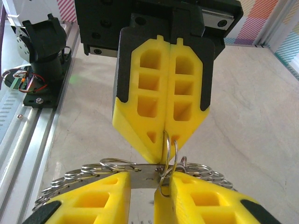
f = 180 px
The flat grey blade at column 142, row 175 sits 10 mm from the gripper's fingertips.
